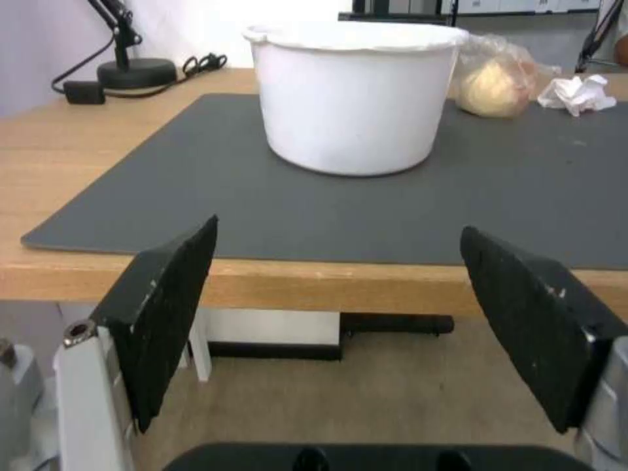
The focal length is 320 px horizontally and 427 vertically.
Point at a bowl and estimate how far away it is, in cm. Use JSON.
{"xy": [353, 99], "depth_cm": 25.6}
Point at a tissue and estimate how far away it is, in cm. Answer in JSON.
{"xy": [578, 93], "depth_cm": 46.2}
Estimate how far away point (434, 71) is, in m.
0.263
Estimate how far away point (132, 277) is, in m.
0.089
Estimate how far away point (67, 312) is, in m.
1.047
